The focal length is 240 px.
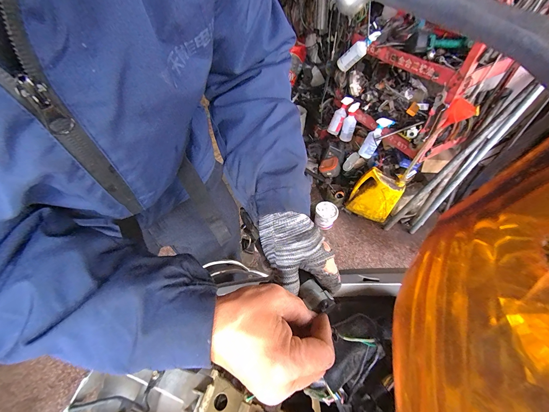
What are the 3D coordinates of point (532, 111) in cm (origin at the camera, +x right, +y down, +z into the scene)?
(96.1, -35.1, 91.0)

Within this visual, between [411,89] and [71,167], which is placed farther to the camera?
[411,89]

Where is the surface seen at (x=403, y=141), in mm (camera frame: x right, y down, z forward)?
(618, -310, 1171)

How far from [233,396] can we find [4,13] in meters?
0.435

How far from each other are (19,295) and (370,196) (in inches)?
51.42

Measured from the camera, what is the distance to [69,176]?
14.3cm

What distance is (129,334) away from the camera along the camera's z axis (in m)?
0.186

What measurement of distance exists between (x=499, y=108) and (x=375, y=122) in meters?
0.489

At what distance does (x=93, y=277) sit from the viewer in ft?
0.648

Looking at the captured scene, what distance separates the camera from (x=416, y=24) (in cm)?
119.0

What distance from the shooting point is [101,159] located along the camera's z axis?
0.151 m

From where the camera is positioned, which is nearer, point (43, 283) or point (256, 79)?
point (43, 283)

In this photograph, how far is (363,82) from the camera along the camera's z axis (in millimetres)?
1375

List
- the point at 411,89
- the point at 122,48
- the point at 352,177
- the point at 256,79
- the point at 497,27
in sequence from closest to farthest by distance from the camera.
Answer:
the point at 497,27 → the point at 122,48 → the point at 256,79 → the point at 411,89 → the point at 352,177

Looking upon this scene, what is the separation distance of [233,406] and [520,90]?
4.554 feet

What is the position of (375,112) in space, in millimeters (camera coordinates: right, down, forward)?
(548, -505, 1321)

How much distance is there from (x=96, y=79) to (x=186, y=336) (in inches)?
6.94

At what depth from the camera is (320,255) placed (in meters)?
0.258

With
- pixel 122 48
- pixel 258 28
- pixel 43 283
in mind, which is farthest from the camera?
pixel 258 28

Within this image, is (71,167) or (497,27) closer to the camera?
(497,27)

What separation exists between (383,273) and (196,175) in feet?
1.086

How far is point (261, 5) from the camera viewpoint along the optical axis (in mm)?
240

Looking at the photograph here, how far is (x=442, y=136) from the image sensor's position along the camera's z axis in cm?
118.9
